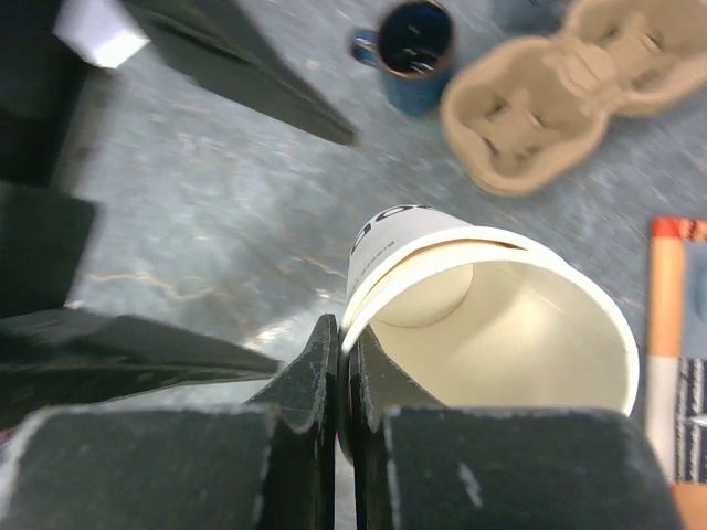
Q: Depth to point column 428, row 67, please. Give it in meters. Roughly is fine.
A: Approx. 0.38 m.
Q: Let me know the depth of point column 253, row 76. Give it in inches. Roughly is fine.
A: Approx. 5 in.
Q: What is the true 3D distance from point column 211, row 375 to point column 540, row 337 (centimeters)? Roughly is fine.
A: Approx. 11 cm.
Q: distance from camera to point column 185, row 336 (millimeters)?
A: Approx. 155 mm.
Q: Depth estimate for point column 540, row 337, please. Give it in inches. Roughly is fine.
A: Approx. 6 in.
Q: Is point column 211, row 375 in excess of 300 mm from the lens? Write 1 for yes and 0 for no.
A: 0
